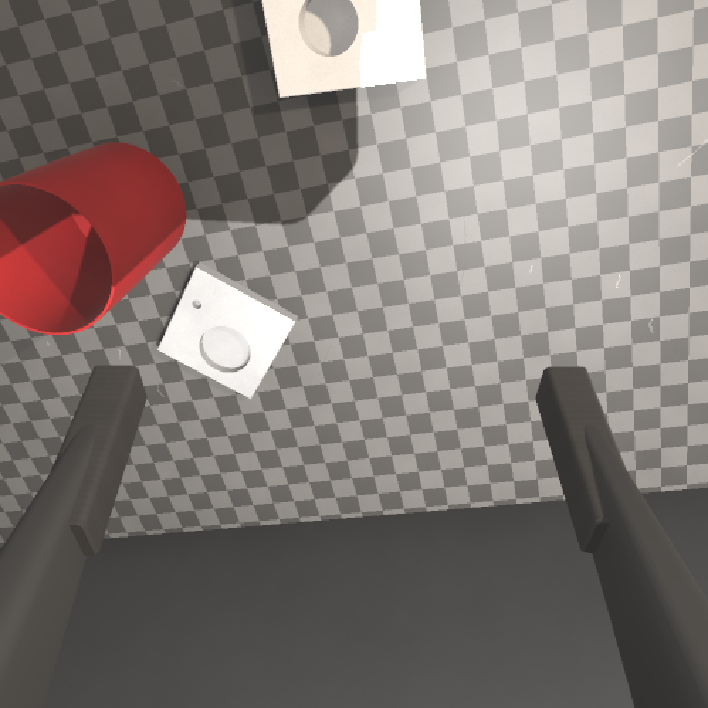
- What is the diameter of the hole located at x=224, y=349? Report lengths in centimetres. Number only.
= 3
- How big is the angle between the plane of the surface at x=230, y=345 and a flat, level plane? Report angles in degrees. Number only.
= 0
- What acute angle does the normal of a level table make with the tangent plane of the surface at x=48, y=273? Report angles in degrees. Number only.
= 1
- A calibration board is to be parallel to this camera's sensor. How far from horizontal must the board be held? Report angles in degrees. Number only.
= 30
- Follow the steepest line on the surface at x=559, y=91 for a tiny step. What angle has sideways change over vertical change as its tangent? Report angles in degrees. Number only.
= 90
